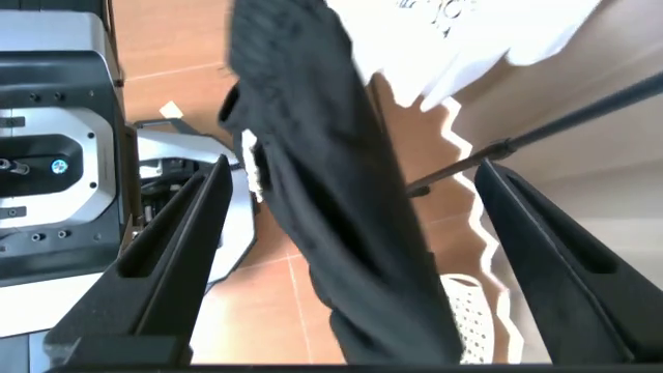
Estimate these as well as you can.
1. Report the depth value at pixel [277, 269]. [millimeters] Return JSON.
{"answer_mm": 1296}
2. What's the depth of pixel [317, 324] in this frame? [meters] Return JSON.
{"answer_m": 1.305}
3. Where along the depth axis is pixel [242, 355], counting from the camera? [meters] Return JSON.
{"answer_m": 1.261}
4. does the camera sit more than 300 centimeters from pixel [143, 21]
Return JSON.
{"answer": false}
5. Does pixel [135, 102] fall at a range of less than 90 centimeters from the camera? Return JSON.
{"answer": false}
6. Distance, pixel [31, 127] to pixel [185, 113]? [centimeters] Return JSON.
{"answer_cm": 91.4}
